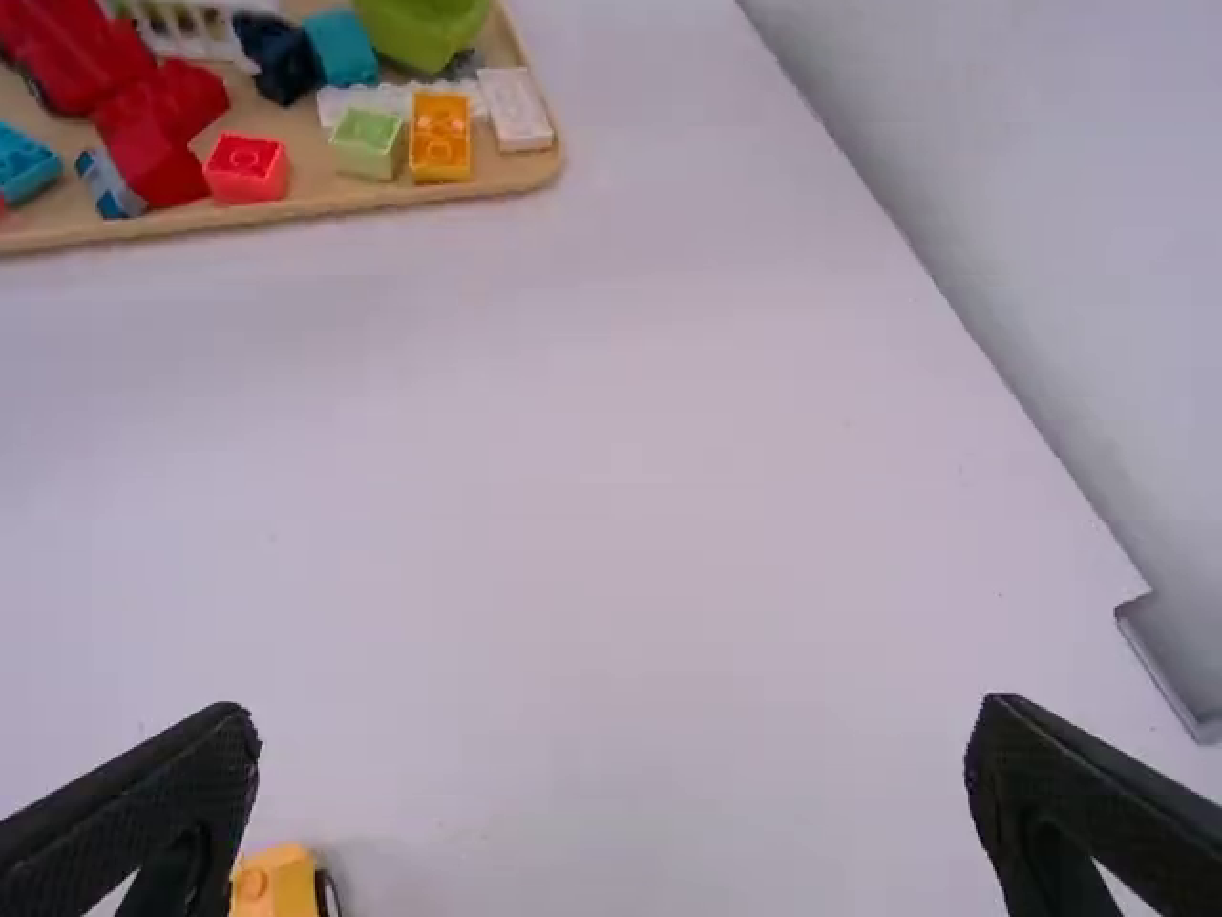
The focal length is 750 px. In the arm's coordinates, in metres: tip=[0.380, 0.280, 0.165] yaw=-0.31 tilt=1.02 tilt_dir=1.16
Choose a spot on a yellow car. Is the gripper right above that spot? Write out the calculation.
Yellow car: at (281, 879)
Spot straight below the gripper: (534, 865)
Gap right in the picture: about -0.079 m
Gap up in the picture: about -0.006 m
Picture right, in the arm's axes = (cos(yaw), sin(yaw)) = (cos(-0.31), sin(-0.31)) = (0.952, -0.305)
Picture up, in the arm's axes = (-sin(yaw), cos(yaw)) = (0.305, 0.952)
Move = gap right * picture right + gap up * picture up = -0.079 * (0.952, -0.305) + (-0.006) * (0.305, 0.952) = (-0.077, 0.018) m
New position = tip + move = (0.380, 0.280) + (-0.077, 0.018) = (0.303, 0.298) m
Distance to move = sqrt((-0.077)^2 + 0.018^2) = 0.079 m
Lined up (within 0.02 m)? 0.079 >= 0.02, so no
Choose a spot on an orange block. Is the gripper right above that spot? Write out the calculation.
Orange block: at (440, 153)
Spot straight below the gripper: (534, 865)
Gap right in the picture: about -0.070 m
Gap up in the picture: about 0.344 m
Picture right, in the arm's axes = (cos(yaw), sin(yaw)) = (cos(-0.31), sin(-0.31)) = (0.952, -0.305)
Picture up, in the arm's axes = (-sin(yaw), cos(yaw)) = (0.305, 0.952)
Move = gap right * picture right + gap up * picture up = -0.070 * (0.952, -0.305) + 0.344 * (0.305, 0.952) = (0.038, 0.349) m
New position = tip + move = (0.380, 0.280) + (0.038, 0.349) = (0.418, 0.629) m
Distance to move = sqrt(0.038^2 + 0.349^2) = 0.351 m
Lined up (within 0.02 m)? 0.351 >= 0.02, so no
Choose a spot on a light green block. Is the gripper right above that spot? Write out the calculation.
Light green block: at (367, 138)
Spot straight below the gripper: (534, 865)
Gap right in the picture: about -0.110 m
Gap up in the picture: about 0.346 m
Picture right, in the arm's axes = (cos(yaw), sin(yaw)) = (cos(-0.31), sin(-0.31)) = (0.952, -0.305)
Picture up, in the arm's axes = (-sin(yaw), cos(yaw)) = (0.305, 0.952)
Move = gap right * picture right + gap up * picture up = -0.110 * (0.952, -0.305) + 0.346 * (0.305, 0.952) = (0.001, 0.363) m
New position = tip + move = (0.380, 0.280) + (0.001, 0.363) = (0.381, 0.643) m
Distance to move = sqrt(0.001^2 + 0.363^2) = 0.363 m
Lined up (within 0.02 m)? 0.363 >= 0.02, so no
